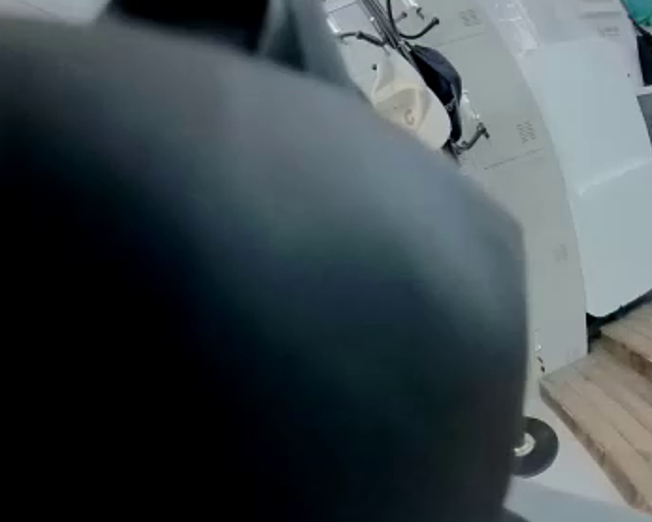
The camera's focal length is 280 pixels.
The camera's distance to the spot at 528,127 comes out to eighty-six centimetres.
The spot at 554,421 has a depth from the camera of eighty-three centimetres.
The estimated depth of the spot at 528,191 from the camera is eighty-nine centimetres.
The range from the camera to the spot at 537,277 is ninety-three centimetres.
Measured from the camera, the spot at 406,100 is sixty-eight centimetres away.
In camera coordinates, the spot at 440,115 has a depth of sixty-four centimetres.
